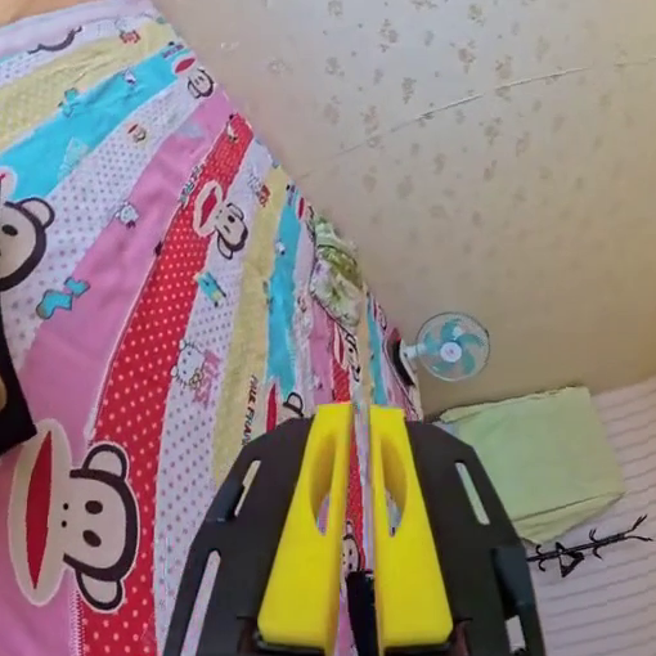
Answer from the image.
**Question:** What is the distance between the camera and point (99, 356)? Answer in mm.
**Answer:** 414mm

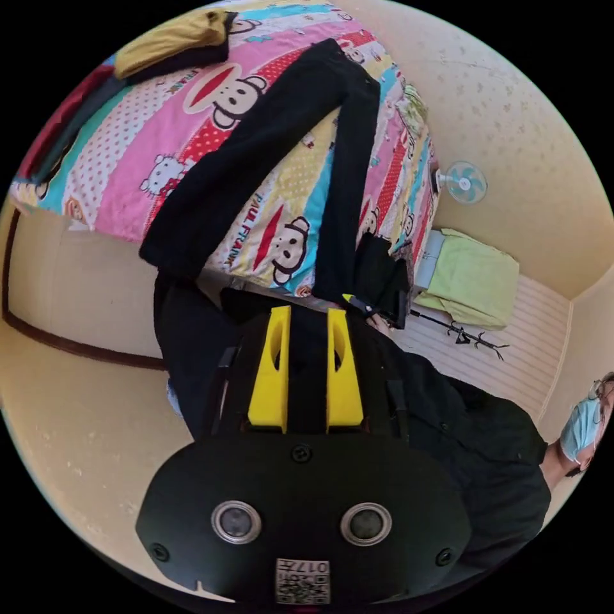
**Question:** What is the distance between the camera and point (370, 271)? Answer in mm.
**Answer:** 606mm

